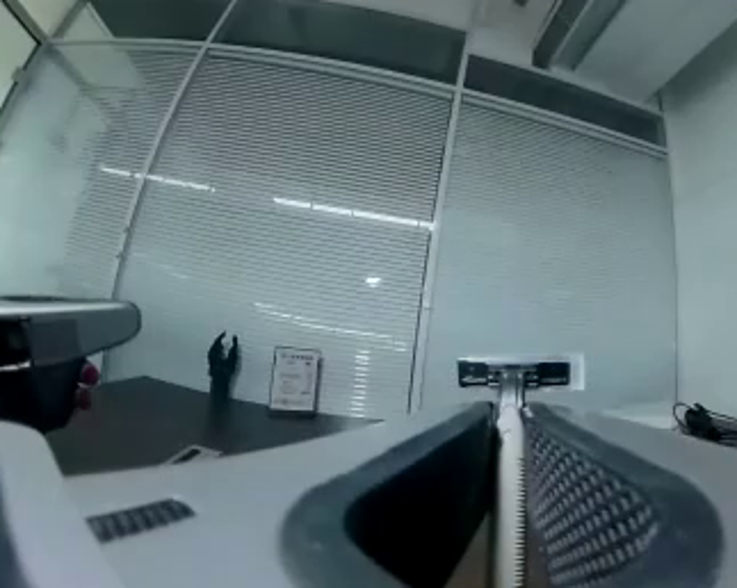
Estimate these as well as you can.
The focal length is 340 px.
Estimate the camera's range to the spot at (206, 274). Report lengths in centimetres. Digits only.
144.2
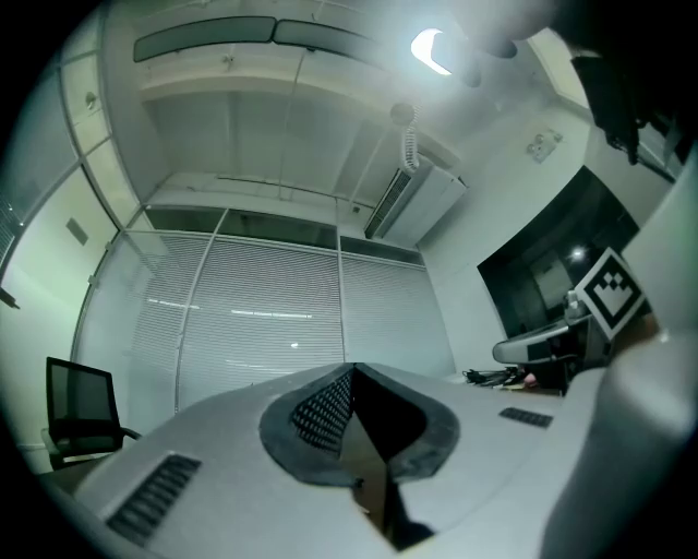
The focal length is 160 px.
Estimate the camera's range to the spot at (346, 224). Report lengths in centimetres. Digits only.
208.1
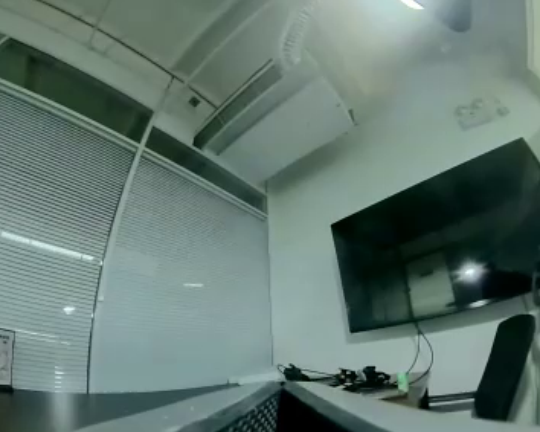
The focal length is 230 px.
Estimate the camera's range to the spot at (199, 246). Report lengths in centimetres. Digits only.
155.9
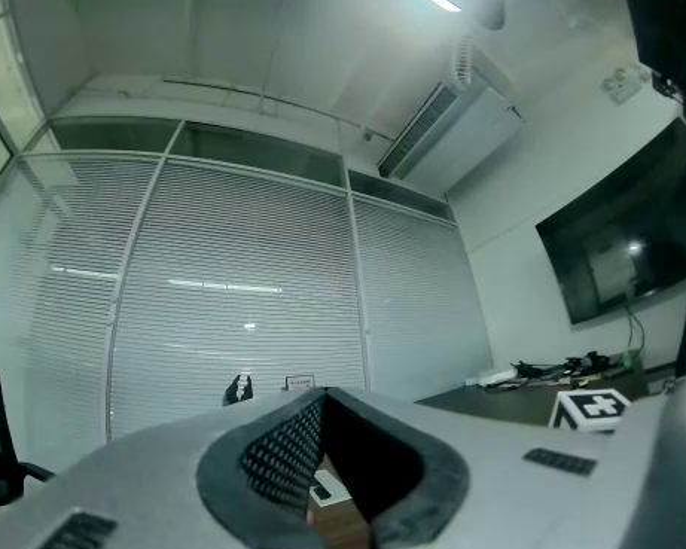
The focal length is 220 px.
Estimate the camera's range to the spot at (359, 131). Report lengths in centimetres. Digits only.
194.3
